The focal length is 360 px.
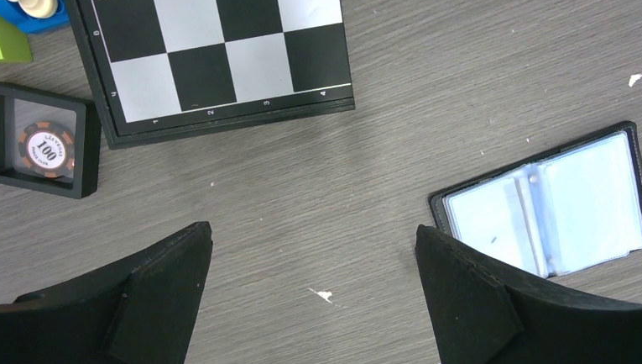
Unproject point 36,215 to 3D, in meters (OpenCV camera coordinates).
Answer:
(-0.223, 0.026, 0.280)

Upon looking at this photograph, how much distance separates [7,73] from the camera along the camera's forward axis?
0.834 feet

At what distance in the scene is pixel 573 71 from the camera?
0.849ft

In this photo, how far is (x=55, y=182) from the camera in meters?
0.262

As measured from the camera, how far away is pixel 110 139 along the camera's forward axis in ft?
0.749

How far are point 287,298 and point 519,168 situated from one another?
208 mm

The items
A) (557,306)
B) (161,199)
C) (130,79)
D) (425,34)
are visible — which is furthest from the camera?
(161,199)

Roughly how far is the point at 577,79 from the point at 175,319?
0.976ft

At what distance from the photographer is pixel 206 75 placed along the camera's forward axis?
0.220 meters

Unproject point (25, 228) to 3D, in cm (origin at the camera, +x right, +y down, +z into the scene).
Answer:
(-23.4, 3.7, 28.2)

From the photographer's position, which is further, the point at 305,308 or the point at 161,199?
the point at 305,308

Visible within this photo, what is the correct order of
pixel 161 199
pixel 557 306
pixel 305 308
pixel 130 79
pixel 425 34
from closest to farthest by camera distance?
pixel 557 306, pixel 130 79, pixel 425 34, pixel 161 199, pixel 305 308

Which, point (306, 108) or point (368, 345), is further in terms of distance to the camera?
point (368, 345)

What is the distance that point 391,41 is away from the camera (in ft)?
0.828

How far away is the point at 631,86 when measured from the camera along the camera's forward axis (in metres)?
0.261

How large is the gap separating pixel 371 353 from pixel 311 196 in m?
0.152

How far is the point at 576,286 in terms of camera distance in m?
0.300

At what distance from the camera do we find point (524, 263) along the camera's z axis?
0.285m

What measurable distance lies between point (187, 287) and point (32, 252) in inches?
9.91

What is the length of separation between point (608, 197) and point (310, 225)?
227mm

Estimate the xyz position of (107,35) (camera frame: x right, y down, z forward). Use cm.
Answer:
(-12.7, -8.7, 21.3)

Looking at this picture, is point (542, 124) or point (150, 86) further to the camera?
point (542, 124)

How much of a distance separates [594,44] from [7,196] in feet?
1.470
